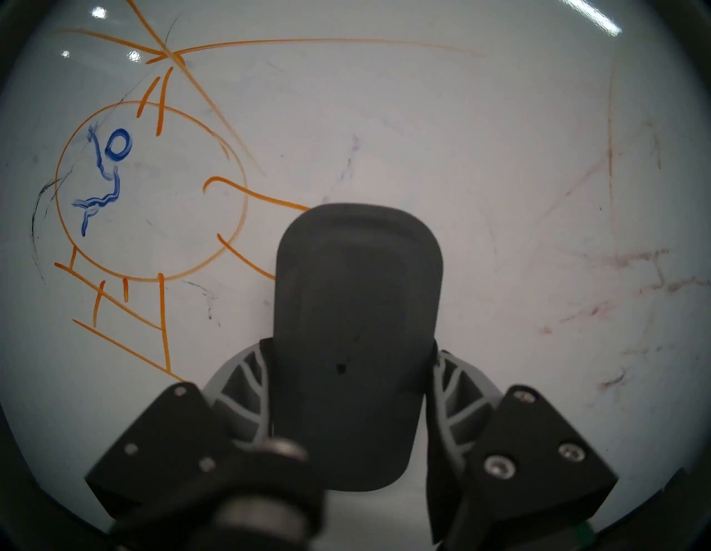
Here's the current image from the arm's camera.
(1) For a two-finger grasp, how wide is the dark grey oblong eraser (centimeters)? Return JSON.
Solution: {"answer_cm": 6.0}
